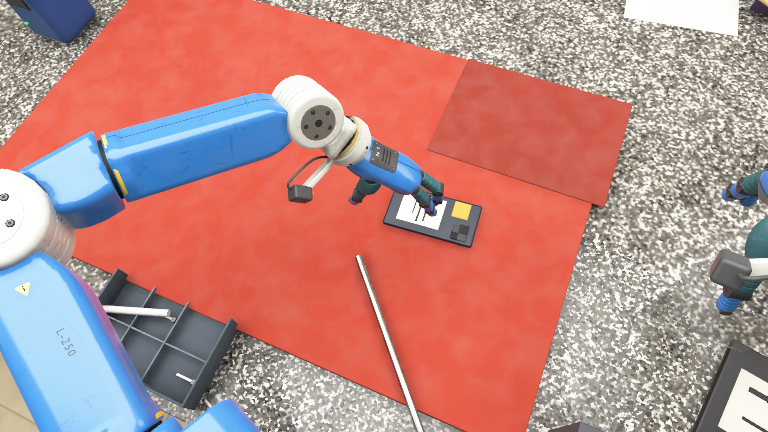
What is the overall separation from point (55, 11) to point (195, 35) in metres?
0.28

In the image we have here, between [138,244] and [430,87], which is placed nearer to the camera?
[138,244]

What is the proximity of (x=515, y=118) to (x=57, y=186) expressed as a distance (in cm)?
74.0

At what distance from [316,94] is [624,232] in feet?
1.92

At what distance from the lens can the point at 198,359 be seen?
0.79 meters

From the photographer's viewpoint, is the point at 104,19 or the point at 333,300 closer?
the point at 333,300

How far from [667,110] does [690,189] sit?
16.8 cm

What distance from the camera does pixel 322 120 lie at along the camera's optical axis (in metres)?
0.58

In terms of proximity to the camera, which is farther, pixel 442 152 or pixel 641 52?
pixel 641 52

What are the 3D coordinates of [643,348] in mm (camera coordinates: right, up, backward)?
(392, -200, -775)

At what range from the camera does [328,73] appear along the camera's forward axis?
3.370ft

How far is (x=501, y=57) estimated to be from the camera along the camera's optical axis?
40.85 inches

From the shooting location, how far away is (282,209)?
0.90m

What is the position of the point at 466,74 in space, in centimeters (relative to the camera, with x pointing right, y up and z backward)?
(16.1, 27.7, -100.2)

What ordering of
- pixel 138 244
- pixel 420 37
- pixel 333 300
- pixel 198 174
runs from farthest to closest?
pixel 420 37 > pixel 138 244 > pixel 333 300 > pixel 198 174

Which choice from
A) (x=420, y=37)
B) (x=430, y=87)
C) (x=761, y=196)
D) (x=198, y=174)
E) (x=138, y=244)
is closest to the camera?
(x=761, y=196)

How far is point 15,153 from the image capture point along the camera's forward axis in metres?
0.98

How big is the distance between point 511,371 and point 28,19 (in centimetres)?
117.8

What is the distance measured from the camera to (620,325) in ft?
2.60

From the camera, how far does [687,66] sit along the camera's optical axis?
100.1 cm

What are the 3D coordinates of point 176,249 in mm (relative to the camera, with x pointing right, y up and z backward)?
(-355, -57, -877)

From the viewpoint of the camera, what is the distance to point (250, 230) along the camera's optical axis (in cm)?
88.4

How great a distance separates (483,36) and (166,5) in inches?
27.58
